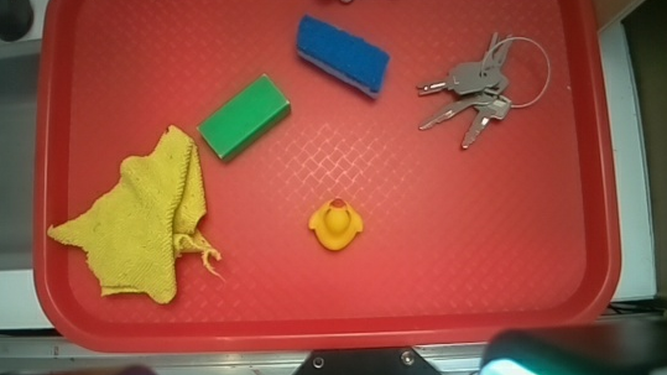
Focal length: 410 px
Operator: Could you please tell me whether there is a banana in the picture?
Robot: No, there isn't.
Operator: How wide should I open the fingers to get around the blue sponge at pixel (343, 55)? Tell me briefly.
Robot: The blue sponge at pixel (343, 55): about 3.1cm.
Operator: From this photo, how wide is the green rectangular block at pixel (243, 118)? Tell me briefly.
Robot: That'd be about 3.1cm.
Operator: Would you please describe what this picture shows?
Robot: A red tray seen from above holds a yellow cloth, a green block, a blue sponge, a small rubber duck and a ring of keys.
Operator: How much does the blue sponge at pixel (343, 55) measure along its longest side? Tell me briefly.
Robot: around 6.8cm
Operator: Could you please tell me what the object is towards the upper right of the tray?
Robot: It is a bunch of silver keys on a wire ring.
